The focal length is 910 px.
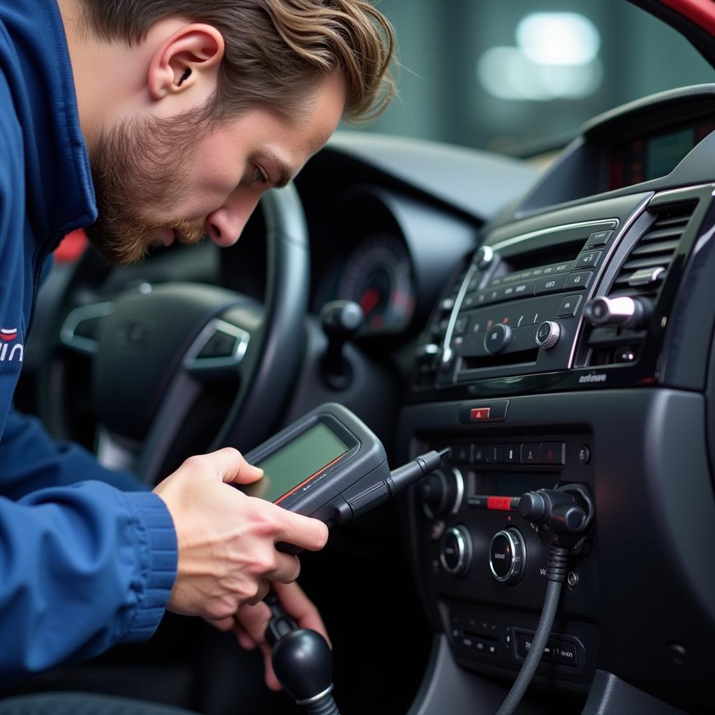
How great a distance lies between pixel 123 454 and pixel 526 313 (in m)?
0.80

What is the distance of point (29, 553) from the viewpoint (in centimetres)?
61

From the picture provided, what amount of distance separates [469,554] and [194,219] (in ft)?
1.42

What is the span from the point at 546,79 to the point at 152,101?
5.99m

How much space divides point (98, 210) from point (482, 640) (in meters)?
0.58

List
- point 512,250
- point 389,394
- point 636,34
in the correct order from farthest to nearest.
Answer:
point 636,34
point 389,394
point 512,250

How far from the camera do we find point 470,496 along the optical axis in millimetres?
902

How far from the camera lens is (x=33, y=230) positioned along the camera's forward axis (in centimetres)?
82

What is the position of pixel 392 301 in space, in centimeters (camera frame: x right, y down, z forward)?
(5, -8, 135)

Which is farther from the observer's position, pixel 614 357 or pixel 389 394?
pixel 389 394

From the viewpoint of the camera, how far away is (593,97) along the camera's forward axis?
6297mm

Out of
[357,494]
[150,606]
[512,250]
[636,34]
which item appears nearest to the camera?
[150,606]

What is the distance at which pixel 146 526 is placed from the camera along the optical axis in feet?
2.19

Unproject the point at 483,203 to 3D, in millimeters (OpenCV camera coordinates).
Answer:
(175, -213, 1256)

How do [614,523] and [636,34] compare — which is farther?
[636,34]

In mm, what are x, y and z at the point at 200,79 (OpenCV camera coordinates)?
(-143, -253, 826)

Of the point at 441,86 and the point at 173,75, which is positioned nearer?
the point at 173,75

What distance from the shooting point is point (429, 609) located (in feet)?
3.21

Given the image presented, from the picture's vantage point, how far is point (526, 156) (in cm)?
186

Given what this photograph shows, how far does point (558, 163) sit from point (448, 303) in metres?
0.21

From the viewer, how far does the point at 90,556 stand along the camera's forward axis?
2.07 feet

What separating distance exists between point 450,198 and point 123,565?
77cm

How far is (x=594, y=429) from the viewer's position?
0.75 metres
